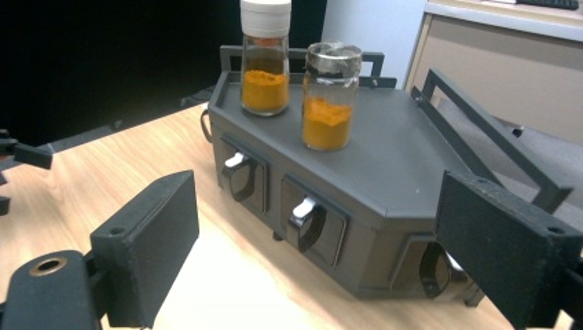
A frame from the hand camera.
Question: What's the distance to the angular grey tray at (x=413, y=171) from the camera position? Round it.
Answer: approx. 0.34 m

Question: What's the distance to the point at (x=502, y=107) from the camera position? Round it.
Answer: approx. 1.48 m

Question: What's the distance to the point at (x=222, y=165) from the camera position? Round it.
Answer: approx. 0.40 m

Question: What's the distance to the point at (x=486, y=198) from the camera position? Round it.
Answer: approx. 0.08 m

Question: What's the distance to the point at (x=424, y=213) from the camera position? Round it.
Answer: approx. 0.25 m

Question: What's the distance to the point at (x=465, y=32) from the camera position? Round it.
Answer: approx. 1.46 m

